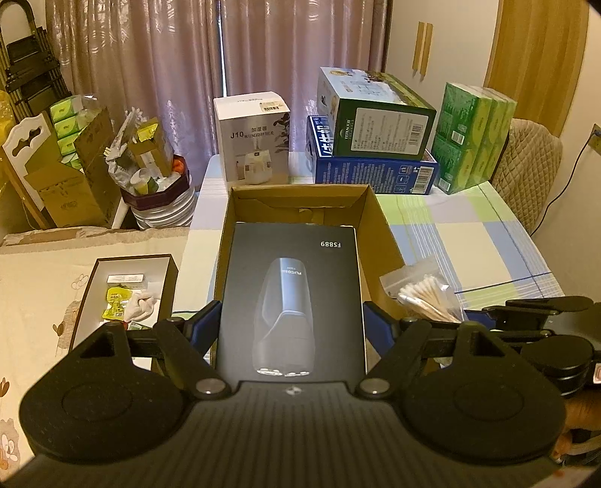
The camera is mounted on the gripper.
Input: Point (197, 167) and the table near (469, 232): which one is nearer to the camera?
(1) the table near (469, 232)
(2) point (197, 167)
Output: (1) the table near (469, 232)
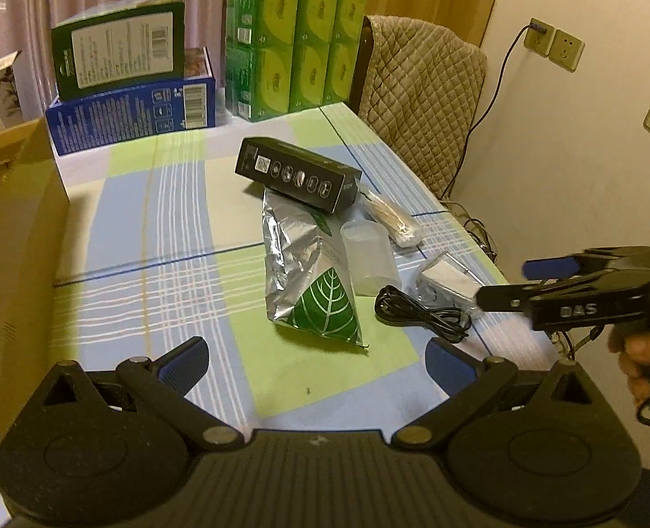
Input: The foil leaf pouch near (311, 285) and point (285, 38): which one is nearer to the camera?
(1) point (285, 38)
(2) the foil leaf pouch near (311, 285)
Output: (2) the foil leaf pouch near (311, 285)
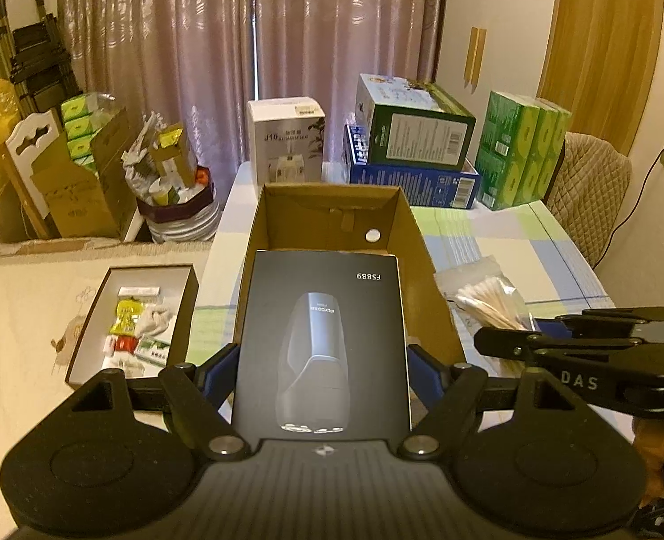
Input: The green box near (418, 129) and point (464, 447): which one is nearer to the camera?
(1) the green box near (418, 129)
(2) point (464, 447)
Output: (2) point (464, 447)
